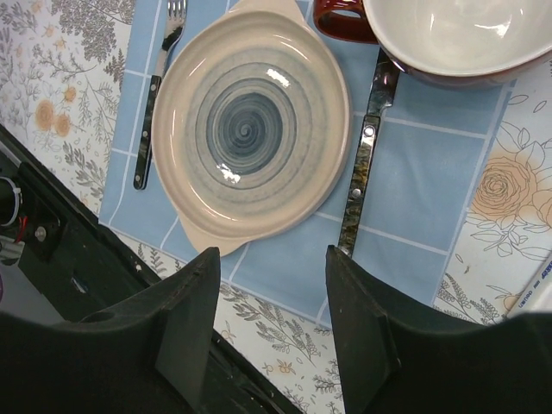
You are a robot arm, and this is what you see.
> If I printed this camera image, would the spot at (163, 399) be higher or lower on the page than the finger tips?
Lower.
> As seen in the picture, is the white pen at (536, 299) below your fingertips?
Yes.
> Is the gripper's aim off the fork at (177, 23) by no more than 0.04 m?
No.
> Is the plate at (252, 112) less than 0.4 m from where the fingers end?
Yes.
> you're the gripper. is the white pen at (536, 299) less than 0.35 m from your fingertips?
Yes.
